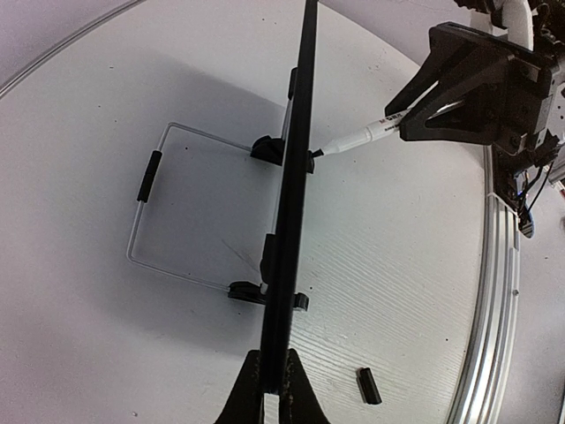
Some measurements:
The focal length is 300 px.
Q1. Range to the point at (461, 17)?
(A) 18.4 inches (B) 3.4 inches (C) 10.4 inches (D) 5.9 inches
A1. A

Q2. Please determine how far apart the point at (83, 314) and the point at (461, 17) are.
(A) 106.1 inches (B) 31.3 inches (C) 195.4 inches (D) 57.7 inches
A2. B

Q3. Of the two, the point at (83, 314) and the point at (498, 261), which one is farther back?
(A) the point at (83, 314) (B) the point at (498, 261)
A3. B

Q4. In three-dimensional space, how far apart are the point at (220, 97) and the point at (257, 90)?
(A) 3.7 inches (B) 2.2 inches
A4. B

